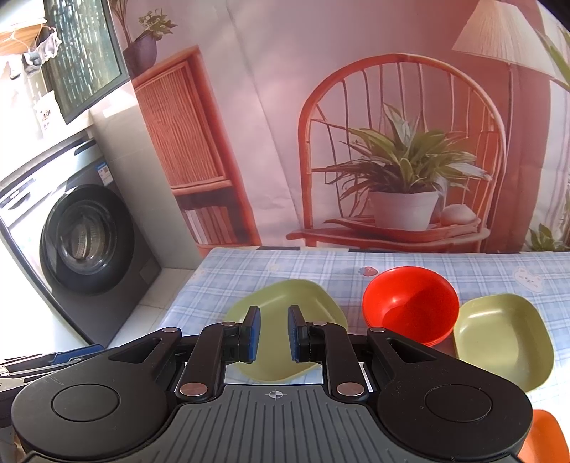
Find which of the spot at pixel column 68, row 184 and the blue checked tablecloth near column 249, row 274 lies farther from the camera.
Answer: The spot at pixel column 68, row 184
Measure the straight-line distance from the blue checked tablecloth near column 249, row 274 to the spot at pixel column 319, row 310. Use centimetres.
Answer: 16.8 cm
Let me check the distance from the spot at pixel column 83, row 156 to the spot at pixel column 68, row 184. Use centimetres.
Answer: 16.3 cm
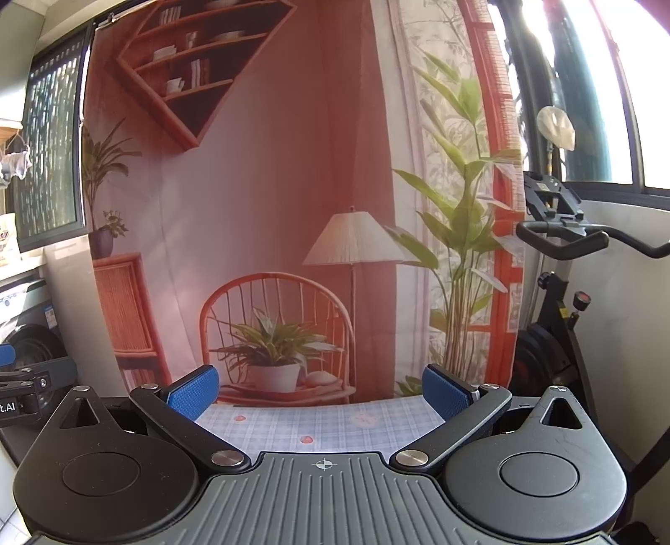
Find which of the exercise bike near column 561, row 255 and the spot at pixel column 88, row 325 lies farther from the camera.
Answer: The spot at pixel column 88, row 325
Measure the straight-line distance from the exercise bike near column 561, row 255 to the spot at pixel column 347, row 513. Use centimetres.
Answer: 67.5 cm
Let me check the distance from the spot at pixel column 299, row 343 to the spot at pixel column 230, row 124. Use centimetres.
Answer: 59.2 cm
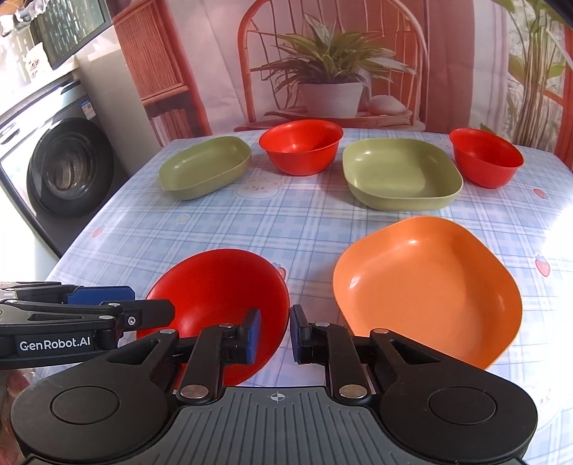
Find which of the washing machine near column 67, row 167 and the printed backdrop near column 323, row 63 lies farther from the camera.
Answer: The washing machine
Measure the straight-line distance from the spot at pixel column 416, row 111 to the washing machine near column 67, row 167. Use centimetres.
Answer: 147.2 cm
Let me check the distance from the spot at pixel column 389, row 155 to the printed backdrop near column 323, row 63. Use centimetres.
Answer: 29.8 cm
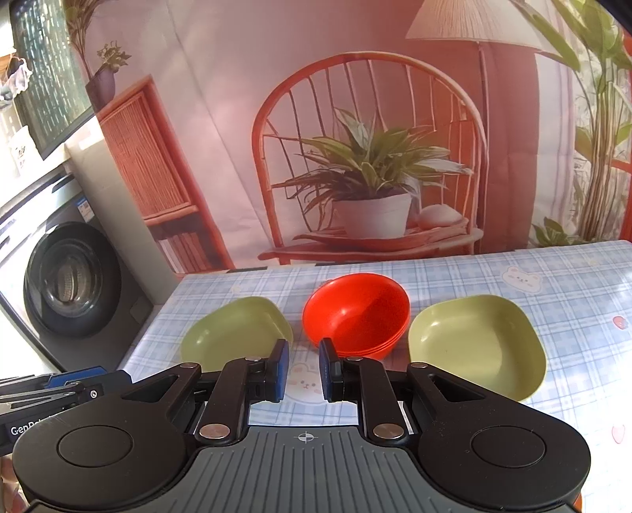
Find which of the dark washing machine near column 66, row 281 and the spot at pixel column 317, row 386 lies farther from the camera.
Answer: The dark washing machine near column 66, row 281
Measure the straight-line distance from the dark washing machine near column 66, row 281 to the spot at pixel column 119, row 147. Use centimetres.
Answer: 86.2 cm
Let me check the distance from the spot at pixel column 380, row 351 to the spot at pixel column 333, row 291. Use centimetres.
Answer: 11.1 cm
